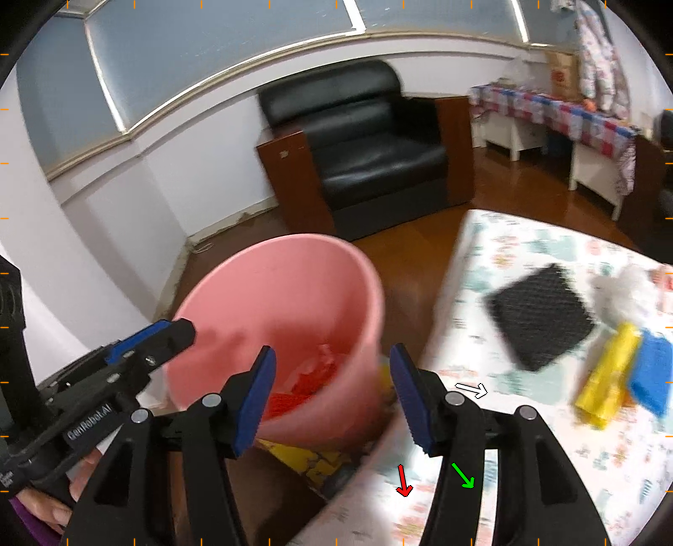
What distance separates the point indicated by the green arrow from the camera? Estimated at 0.040 m.
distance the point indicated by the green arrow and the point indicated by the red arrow Straight line: 0.114 m.
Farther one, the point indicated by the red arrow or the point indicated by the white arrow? The point indicated by the white arrow lies farther out.
